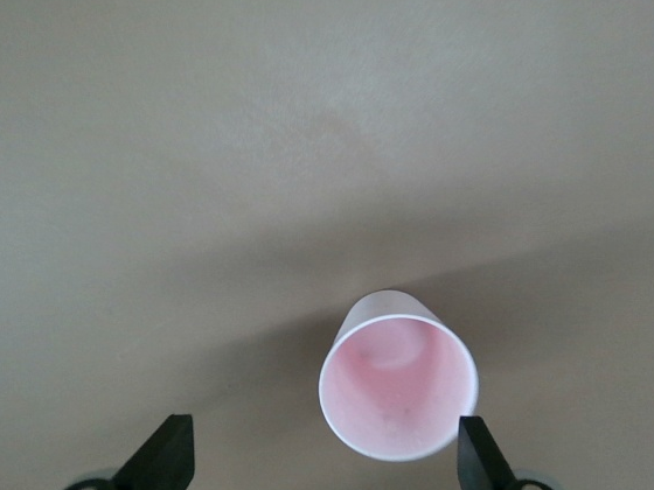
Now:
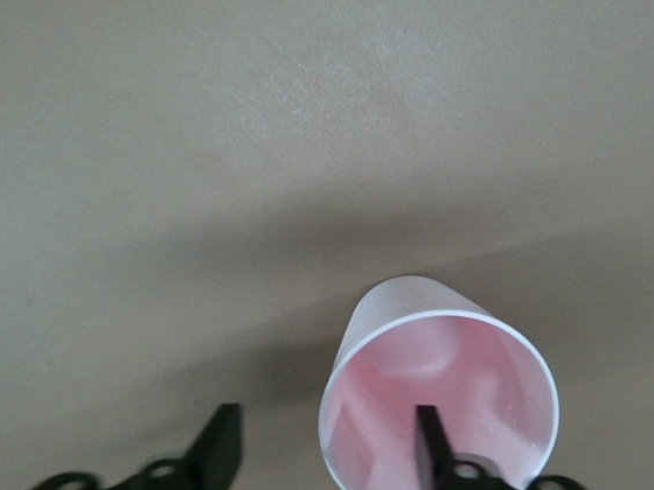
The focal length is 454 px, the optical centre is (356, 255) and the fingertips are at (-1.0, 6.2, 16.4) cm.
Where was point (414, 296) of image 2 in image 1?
[384, 305]
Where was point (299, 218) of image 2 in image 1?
[299, 243]
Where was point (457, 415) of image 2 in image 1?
[420, 392]
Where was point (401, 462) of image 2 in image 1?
[380, 423]
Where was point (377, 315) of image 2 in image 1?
[360, 316]
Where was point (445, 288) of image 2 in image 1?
[412, 299]
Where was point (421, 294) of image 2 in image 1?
[389, 304]
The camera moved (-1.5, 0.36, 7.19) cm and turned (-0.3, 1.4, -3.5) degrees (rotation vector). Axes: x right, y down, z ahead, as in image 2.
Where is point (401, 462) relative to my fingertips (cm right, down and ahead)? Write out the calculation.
Same point in image 1: (380, 423)
Lens distortion: small
With the camera's turn undone = (380, 423) rotated by (0.3, -1.4, 3.5) degrees = (359, 421)
Parallax in x = 359 − 401 = -42 px
Pixels from centre = 359 − 356 = 3 px
Depth = (focal length × move right − pixels from centre × move ahead) / parallax = (454 × (-1.5) − 3 × 7.19) / (-42) = (-681 − 21.57) / (-42) = -702.57 / (-42) = 16.7 cm
Right of the camera = (x − centre x) × depth / focal length = (401 − 356) × 16.7 / 454 = 1.7 cm
Down from the camera = (y − centre y) × depth / focal length = (462 − 255) × 16.7 / 454 = 7.6 cm
From the fingertips = (right, down, depth) − fingertips = (1.7, 7.6, 16.7) − (-1.0, 6.2, 16.4) = (2.7, 1.4, 0.3) cm
Would the fingertips close on that exact spot? maybe
